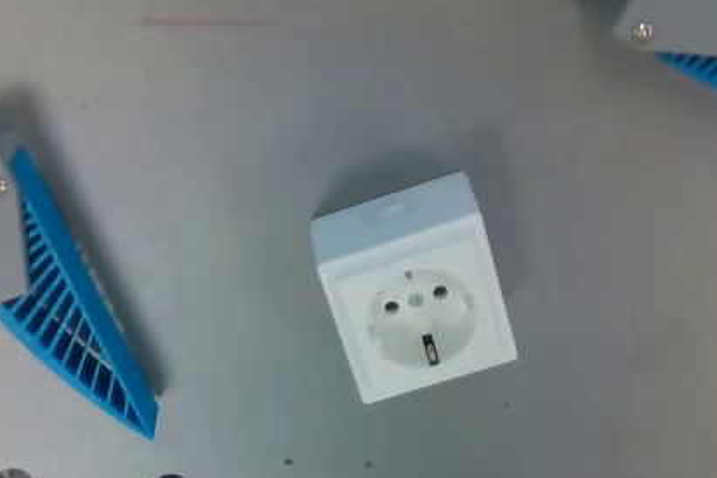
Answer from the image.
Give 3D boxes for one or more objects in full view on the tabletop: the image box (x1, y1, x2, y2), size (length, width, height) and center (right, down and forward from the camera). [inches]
- white power socket: [311, 172, 517, 403]; [2.4, 2.3, 2.0]; [0.8, 0.7, 15.9] in

